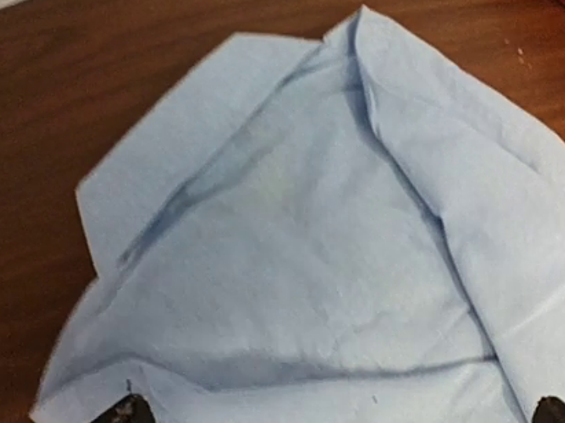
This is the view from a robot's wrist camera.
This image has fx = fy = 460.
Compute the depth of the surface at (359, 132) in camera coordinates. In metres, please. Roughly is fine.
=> Approximately 0.23 metres.
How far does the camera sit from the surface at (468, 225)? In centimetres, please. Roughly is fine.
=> Around 21 centimetres.
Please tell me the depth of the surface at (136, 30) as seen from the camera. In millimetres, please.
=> Close to 254 millimetres.
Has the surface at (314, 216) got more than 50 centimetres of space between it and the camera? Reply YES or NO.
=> NO
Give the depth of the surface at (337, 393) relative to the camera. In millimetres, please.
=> Somewhere near 185 millimetres.
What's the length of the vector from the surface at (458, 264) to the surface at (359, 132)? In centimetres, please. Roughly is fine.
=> Around 8 centimetres.
